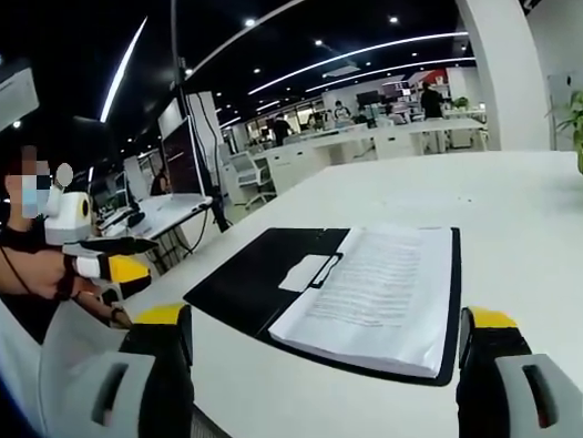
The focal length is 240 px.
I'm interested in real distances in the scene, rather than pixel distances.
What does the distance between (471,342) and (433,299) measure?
216 mm

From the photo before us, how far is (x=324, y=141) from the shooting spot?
2888 millimetres

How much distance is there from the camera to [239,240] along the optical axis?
66.2 cm

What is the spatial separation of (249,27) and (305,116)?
3284 millimetres

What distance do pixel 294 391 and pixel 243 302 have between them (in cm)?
20.4

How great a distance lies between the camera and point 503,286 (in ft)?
0.681

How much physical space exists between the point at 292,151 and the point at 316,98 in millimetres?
3638

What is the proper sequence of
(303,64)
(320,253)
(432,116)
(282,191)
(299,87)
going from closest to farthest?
(320,253) < (282,191) < (432,116) < (303,64) < (299,87)

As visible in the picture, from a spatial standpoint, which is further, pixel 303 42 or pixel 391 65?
pixel 391 65

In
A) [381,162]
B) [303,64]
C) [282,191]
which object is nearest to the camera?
[381,162]

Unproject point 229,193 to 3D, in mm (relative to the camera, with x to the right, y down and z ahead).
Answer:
(-1037, -417, 3823)

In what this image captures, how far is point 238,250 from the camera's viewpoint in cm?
59.9

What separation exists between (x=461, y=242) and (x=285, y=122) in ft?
17.301

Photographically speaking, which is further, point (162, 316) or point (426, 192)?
point (426, 192)

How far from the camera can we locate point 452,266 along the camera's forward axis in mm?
289

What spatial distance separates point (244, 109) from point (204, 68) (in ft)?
6.802

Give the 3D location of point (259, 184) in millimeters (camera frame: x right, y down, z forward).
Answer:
(-460, -490, 3337)

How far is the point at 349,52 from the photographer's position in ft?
13.561

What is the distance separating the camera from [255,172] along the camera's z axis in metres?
3.339

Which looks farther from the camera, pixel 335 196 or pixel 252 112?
pixel 252 112

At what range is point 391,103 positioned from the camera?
4.308m

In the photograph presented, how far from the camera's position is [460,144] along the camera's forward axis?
12.185ft

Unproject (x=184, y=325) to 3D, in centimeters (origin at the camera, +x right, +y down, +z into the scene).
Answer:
(-5.1, 5.0, 9.4)
